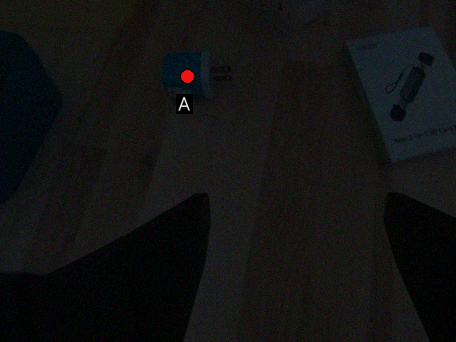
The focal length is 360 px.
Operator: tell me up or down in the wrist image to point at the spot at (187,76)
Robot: up
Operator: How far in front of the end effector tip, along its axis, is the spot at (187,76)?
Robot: about 7.6 inches
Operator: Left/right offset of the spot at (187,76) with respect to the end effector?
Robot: left 3.0 inches
